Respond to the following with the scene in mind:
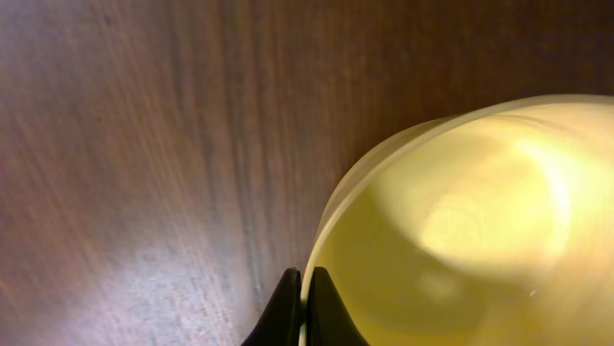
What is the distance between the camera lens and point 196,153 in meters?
0.11

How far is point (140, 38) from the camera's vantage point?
10.0 centimetres

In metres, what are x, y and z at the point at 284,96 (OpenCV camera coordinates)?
(-0.008, -0.026, 0.106)

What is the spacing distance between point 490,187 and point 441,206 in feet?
0.06

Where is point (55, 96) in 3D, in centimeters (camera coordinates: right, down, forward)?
(-8.8, -2.7, 10.7)

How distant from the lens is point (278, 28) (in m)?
0.10

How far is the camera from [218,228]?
0.12m

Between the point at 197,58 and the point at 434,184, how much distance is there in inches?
3.68

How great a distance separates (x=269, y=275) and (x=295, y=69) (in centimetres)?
8.4

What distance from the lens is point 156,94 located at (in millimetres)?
106

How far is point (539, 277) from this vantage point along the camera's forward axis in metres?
0.13

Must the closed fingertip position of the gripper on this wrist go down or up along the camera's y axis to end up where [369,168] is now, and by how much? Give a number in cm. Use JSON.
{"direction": "up", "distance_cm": 3.6}

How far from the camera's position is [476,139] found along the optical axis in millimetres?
106

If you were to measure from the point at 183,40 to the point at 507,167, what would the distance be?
4.72 inches

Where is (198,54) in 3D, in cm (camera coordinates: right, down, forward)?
(-3.6, -3.9, 10.2)

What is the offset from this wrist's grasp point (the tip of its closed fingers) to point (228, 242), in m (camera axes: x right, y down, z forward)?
(-0.031, -0.006, 0.031)

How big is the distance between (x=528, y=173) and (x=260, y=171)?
9.8 cm

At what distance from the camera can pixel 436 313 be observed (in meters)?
0.13

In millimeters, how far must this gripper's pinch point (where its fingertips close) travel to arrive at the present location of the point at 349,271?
31

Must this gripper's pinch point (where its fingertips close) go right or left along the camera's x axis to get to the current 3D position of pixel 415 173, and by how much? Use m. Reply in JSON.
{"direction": "right", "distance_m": 0.040}

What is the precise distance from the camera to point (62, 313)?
5.54 inches

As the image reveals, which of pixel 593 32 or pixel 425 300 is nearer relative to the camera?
pixel 593 32

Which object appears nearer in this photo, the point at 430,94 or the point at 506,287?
the point at 430,94

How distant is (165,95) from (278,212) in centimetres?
5.8
